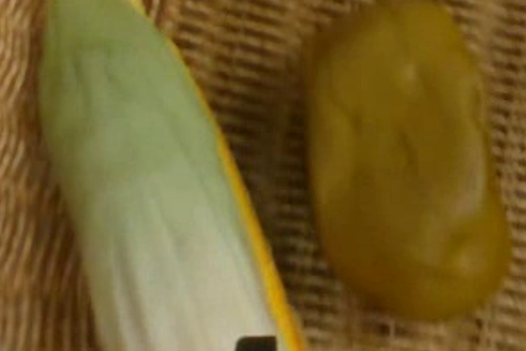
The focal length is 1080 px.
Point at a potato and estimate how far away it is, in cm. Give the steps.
Location: (401, 171)
Edges: (373, 5), (428, 319)
Span in pixels = sqrt((428 - 373)^2 + (319 - 5)^2) = 319 px
True span ≈ 9.0 cm
Distance from the camera = focal length * true span / span in pixels = 1080 * 9.0 / 319 = 30.5 cm
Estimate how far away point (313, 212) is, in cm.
30.1
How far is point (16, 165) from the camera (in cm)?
31.2
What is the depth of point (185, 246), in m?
0.279
